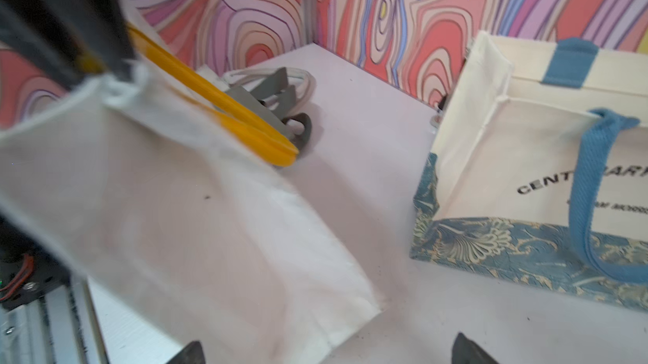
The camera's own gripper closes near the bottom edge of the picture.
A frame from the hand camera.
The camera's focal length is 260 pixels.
In which direction and by how much should the end effector translate sideways to align with the canvas bag at (498, 215) in centimetres? -> I'd say 19.2 cm right.
How far ahead, along the approach direction, is the canvas bag at (498, 215) from the gripper fingers in centimetres? -> The canvas bag at (498, 215) is 21.1 cm ahead.
